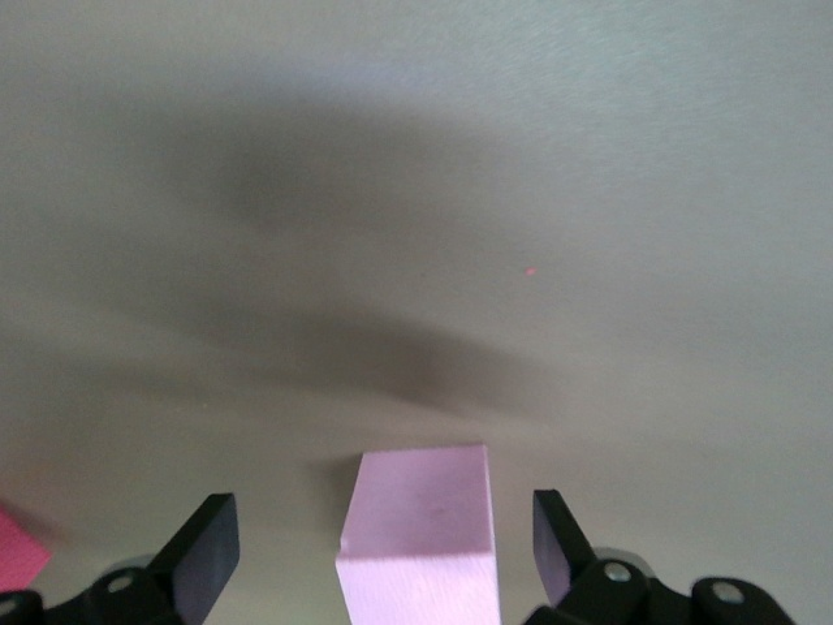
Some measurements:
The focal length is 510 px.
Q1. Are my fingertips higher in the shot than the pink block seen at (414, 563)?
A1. yes

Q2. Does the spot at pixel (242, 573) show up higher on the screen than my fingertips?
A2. no

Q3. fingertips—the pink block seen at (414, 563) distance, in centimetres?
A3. ~3 centimetres

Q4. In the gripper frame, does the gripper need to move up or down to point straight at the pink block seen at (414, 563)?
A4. down

